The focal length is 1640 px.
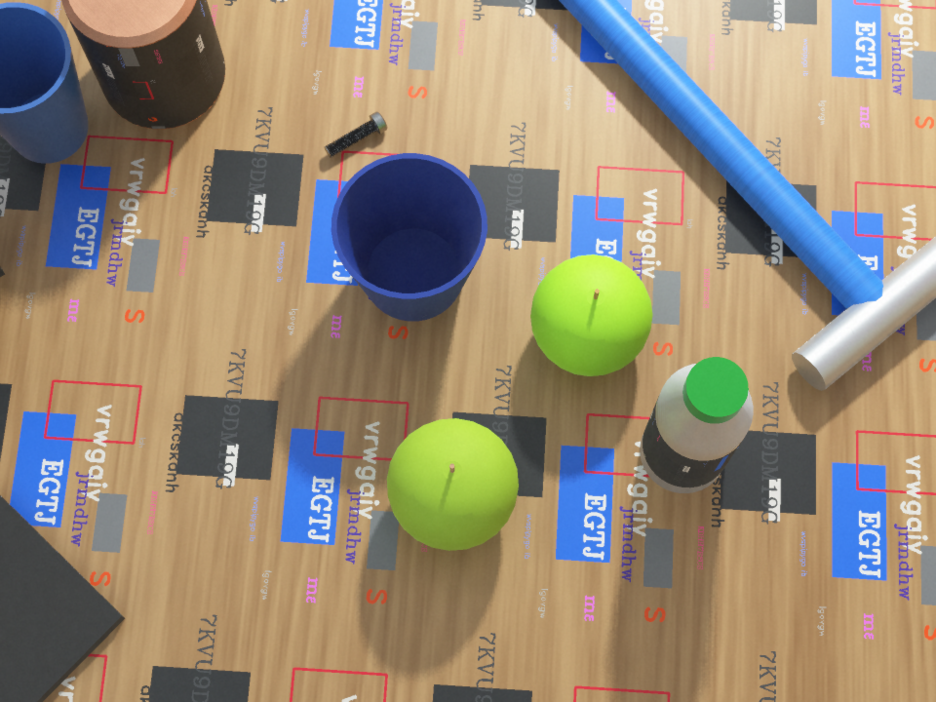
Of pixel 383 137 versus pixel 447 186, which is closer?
pixel 447 186

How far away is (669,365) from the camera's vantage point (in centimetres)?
92.7

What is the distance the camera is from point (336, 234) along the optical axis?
0.87 metres

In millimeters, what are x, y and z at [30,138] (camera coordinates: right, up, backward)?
(-244, 119, -918)

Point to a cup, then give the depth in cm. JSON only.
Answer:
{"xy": [409, 233], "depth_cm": 94.5}

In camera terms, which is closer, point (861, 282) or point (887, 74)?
point (861, 282)

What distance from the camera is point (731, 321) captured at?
93.4cm

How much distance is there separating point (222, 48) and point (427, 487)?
316 millimetres

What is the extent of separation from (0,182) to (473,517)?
351 millimetres

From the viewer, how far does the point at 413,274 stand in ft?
3.08

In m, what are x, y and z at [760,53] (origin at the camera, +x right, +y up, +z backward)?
(0.175, 0.179, -0.984)

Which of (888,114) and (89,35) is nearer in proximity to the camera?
(89,35)

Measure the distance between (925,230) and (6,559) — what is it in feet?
1.80

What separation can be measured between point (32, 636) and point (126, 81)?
1.002 feet

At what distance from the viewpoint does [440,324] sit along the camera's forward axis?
0.93 meters

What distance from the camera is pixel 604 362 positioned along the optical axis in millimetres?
882

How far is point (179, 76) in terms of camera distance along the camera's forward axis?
0.91m

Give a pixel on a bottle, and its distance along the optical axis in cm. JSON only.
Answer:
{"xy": [696, 425], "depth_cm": 80.3}

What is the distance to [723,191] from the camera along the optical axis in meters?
0.96
